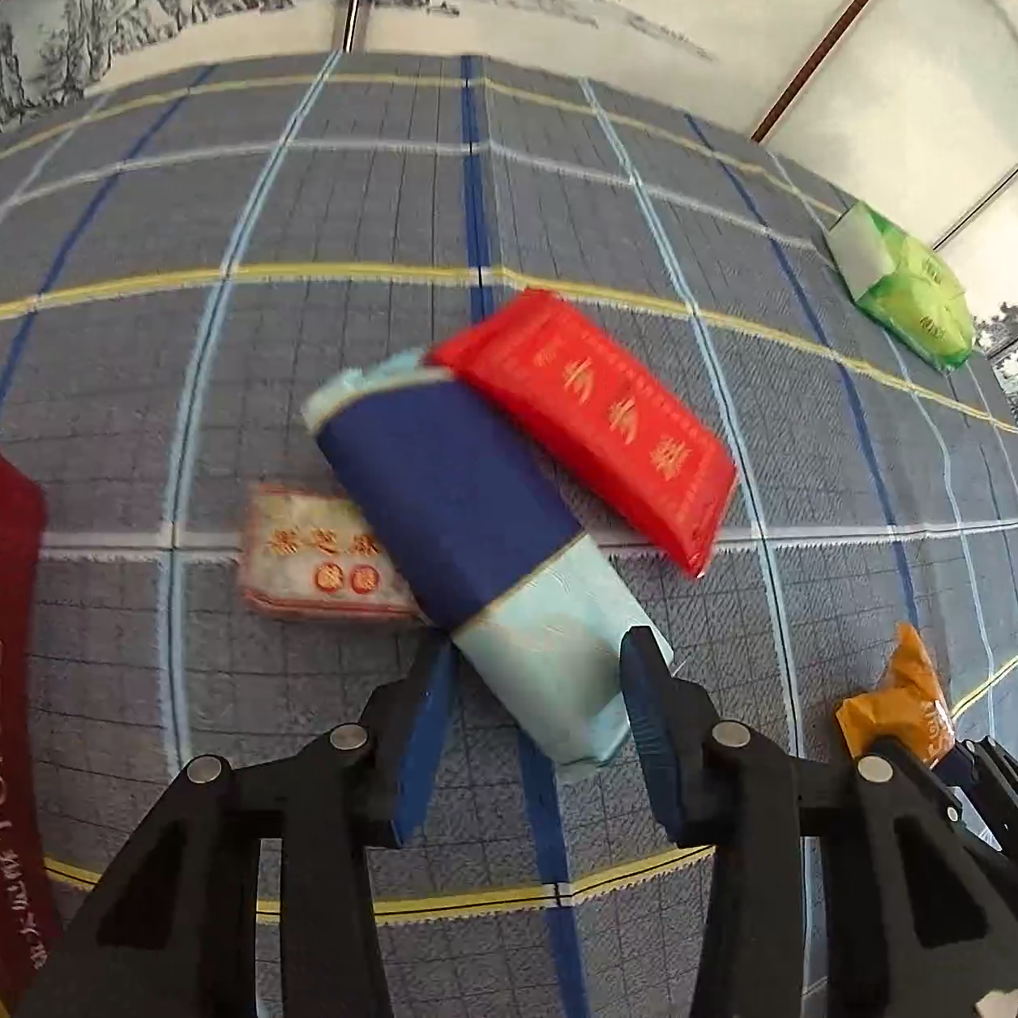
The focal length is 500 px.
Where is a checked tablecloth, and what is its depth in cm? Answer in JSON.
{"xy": [219, 207], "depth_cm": 16.0}
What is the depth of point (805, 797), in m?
0.062
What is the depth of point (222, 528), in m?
0.126
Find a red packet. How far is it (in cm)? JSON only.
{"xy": [600, 426], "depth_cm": 15.2}
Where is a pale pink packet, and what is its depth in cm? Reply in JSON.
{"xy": [318, 555], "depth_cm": 11.0}
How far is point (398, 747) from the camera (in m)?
0.074
